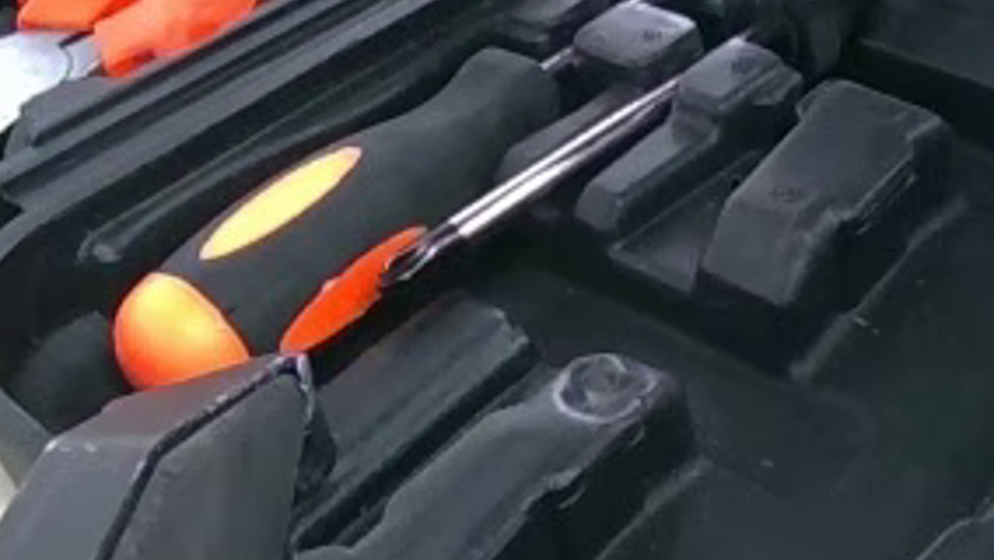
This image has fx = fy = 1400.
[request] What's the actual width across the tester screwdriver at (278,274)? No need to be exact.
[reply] 19 mm
